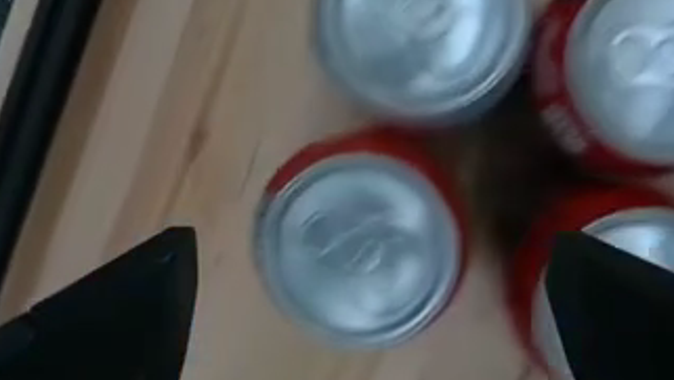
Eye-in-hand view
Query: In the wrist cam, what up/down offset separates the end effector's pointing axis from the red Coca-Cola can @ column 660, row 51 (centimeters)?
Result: 1.9 up
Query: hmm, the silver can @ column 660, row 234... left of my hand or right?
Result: right
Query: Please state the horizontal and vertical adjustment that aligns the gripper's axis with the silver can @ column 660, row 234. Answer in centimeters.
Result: 7.8 right, then 2.6 down
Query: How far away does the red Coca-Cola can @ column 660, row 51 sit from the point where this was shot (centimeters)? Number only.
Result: 17.2
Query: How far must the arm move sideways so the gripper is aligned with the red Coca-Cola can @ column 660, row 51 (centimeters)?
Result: 7.7 right
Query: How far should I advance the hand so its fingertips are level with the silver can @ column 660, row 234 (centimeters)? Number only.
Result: 6.0
